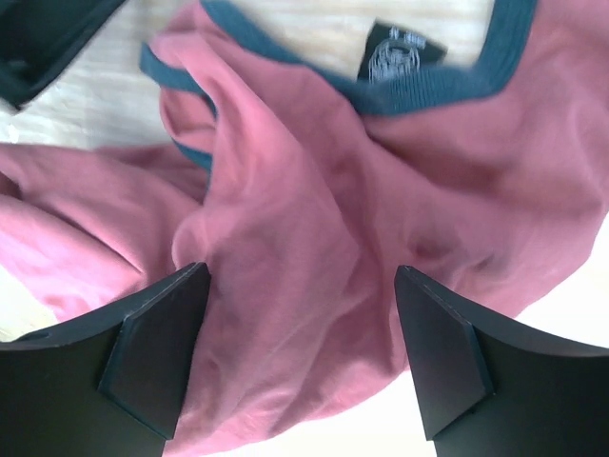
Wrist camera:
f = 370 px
Q1. What's the camera depth reading for the spot at column 240, row 379?
1. 5in 2. 3in
A1. 1.

Q2. Distance to the spot at column 569, row 288 exceeds distance to the spot at column 489, row 343 by how much?
1. 2in 2. 1in 3. 4in
A2. 3.

Q3. How far is the spot at column 545, row 325 to the spot at column 489, row 343?
1. 5in 2. 8in 3. 14in 4. 3in
A3. 1.

Q4. What's the spatial distance between the spot at column 403, row 211 and the spot at column 240, row 379?
1. 4in 2. 7in
A4. 1.

Q5. Estimate the camera's range to the spot at column 575, row 281.
1. 4in 2. 18in 3. 11in 4. 7in
A5. 4.

